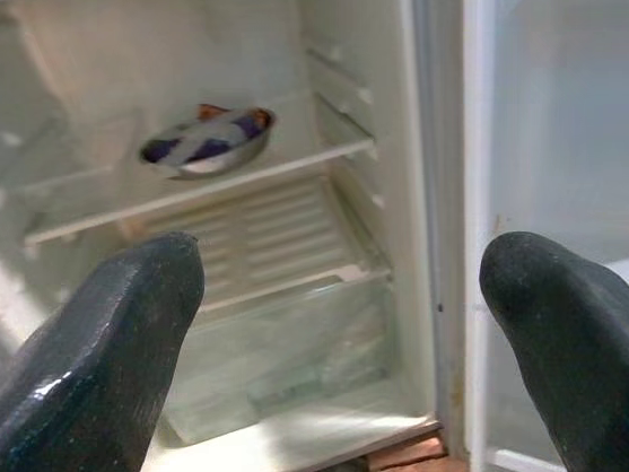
Q1. Give me the range from the camera to the spot at pixel (444, 238).
A1. Around 43.4 cm

Q2. How far from the camera would you say the spot at pixel (235, 384) is?
A2. Around 63.3 cm

Q3. Tell me: the spot at pixel (239, 133) or the spot at pixel (302, 412), which is nearer the camera?
A3. The spot at pixel (239, 133)

Q4. For this image, is the camera closer to the spot at pixel (221, 422) or not, when compared with the spot at pixel (59, 186)?
A4. No

Q5. In the actual world, the spot at pixel (221, 422) is how far from the spot at pixel (235, 384)?
A5. Around 8.2 cm

Q6. Please tell me the depth of the spot at pixel (472, 221) as seen from the camera.
A6. Around 30.3 cm

Q7. Measure the spot at pixel (239, 133) to the spot at pixel (59, 186), straight line.
A7. Around 19.2 cm

